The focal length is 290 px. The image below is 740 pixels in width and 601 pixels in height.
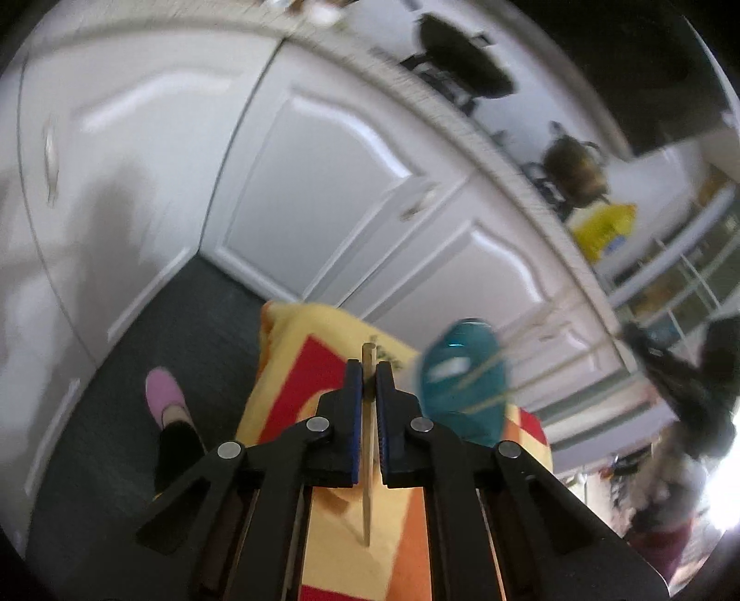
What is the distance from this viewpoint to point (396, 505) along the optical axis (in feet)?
0.828

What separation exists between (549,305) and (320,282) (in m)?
0.604

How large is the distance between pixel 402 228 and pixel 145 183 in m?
0.504

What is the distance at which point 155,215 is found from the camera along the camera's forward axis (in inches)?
16.47

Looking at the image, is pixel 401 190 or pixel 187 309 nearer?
pixel 401 190

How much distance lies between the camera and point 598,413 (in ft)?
2.548

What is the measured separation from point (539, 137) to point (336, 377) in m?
1.085

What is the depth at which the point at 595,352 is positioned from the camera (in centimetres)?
68.3

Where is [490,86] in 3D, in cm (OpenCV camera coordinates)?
(30.8, -53.2, 50.0)

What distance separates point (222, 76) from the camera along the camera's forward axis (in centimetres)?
30.2

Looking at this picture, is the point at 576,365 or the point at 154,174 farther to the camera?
the point at 576,365

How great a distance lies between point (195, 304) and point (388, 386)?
0.795m

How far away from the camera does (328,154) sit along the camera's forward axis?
0.505m

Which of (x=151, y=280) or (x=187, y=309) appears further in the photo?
(x=187, y=309)

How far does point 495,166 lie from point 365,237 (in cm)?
31.5

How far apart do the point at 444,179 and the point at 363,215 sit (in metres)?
0.185

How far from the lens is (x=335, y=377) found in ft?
1.004

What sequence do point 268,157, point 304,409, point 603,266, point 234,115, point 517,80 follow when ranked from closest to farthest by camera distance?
1. point 304,409
2. point 234,115
3. point 268,157
4. point 517,80
5. point 603,266

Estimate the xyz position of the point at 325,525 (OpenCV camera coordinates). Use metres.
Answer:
(-0.038, 0.207, 0.202)

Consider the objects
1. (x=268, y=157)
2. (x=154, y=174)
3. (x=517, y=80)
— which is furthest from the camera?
(x=517, y=80)

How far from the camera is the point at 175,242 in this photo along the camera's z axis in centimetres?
58.1

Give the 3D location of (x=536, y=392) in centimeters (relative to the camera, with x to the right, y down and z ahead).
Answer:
(63.1, 33.4, 88.4)

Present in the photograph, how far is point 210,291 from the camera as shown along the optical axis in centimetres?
77.0
